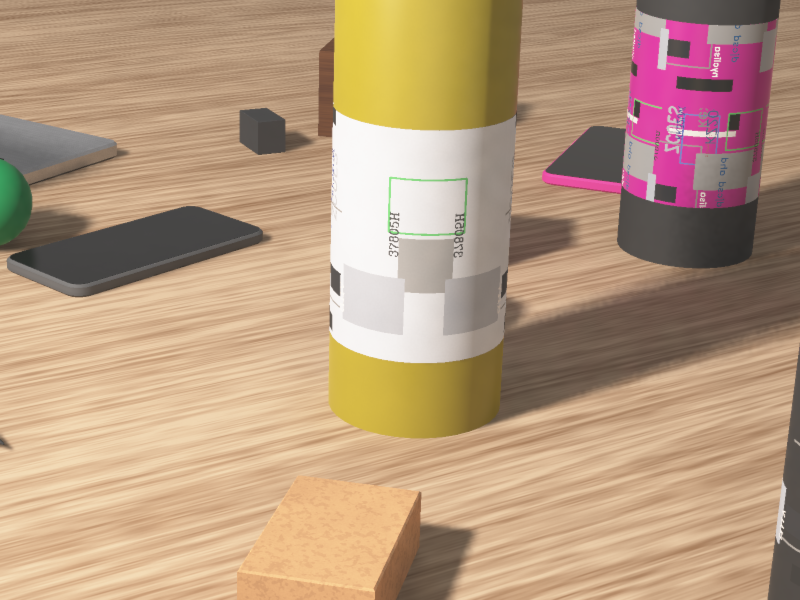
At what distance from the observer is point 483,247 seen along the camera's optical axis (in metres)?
0.796

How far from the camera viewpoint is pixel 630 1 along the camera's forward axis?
1886 millimetres

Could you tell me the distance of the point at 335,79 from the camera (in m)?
0.790

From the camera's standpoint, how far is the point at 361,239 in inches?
31.24

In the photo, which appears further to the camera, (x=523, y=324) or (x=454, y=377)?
(x=523, y=324)

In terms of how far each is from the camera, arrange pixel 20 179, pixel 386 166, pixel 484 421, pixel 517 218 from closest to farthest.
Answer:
1. pixel 386 166
2. pixel 484 421
3. pixel 20 179
4. pixel 517 218

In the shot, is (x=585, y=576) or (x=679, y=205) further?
(x=679, y=205)

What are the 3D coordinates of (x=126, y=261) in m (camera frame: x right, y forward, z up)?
(-0.166, 1.017, 0.023)

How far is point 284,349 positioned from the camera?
918mm

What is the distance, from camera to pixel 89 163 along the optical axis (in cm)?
122.5

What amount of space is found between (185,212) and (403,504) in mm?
459

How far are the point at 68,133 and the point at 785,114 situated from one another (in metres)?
0.603

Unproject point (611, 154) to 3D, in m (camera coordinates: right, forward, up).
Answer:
(0.160, 1.270, 0.110)

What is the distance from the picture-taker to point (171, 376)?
0.880m

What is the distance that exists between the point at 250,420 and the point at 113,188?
0.395 meters

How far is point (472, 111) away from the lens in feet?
2.513

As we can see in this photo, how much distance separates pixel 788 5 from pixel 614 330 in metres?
1.045
